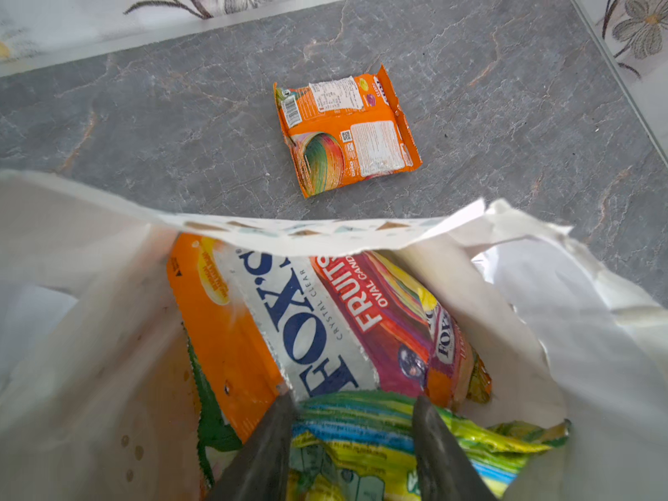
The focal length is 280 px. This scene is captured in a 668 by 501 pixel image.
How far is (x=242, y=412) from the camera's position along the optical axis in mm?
113

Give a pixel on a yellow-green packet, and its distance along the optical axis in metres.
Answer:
[366, 447], 0.091 metres

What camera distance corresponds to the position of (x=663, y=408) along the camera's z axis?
0.279 ft

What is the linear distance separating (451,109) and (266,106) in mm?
253

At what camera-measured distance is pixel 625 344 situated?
0.086 meters

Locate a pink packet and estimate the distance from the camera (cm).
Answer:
[388,334], 12.0 cm

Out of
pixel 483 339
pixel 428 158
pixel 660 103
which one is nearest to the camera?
pixel 483 339

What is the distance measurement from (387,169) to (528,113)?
254mm

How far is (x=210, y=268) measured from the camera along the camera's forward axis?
0.129 m

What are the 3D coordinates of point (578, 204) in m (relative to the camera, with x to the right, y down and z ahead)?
(0.354, -0.062, 0.381)

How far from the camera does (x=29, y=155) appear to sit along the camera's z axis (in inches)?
12.44

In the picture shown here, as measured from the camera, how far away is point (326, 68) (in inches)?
14.76

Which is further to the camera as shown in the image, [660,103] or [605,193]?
[660,103]

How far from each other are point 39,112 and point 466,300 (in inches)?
18.11

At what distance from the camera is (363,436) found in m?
0.091

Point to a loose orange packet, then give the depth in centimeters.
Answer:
(347, 130), 32.6 centimeters

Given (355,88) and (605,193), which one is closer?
(355,88)

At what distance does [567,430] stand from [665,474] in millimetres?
30

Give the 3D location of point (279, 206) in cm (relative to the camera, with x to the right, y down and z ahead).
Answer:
(-6.2, -4.8, 33.4)

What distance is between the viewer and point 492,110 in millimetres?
393
